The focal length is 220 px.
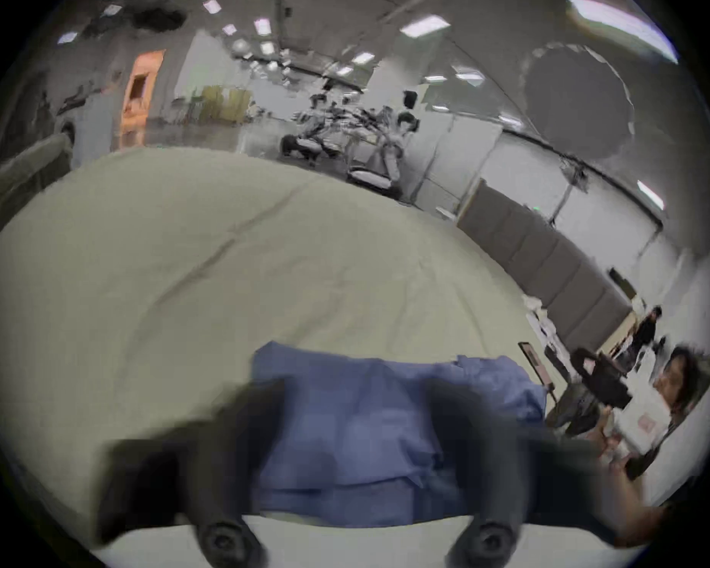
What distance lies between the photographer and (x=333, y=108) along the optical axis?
9.515ft

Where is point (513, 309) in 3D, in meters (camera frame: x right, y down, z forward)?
(0.562, 0.093, 0.631)

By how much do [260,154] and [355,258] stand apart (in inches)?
142.29

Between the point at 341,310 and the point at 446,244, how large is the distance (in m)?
0.695

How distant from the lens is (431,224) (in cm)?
101.2

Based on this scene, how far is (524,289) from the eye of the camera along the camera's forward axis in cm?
85.2

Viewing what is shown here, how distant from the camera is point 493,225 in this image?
41.30 inches

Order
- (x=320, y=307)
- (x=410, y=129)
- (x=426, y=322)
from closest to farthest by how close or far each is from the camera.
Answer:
(x=320, y=307) < (x=426, y=322) < (x=410, y=129)

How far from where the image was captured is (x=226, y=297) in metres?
0.236

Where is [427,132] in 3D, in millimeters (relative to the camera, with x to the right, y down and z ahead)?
(1281, -2690, 3093)

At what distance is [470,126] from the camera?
2284mm

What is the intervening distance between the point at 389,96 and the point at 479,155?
376.0cm

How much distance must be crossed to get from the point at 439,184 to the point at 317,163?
2126 millimetres

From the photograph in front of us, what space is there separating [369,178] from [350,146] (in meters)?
1.937

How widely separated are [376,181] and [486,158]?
1486 millimetres

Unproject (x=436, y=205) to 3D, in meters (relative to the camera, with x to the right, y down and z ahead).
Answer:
(1.201, -1.163, 2.939)

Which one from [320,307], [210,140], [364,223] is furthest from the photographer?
[210,140]

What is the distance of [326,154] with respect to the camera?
409.9cm

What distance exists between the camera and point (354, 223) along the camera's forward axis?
580 millimetres

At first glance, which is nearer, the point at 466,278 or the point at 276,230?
the point at 276,230

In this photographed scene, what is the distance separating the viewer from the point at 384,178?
2451 mm

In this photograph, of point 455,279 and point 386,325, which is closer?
point 386,325

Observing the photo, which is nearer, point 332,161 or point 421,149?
point 421,149
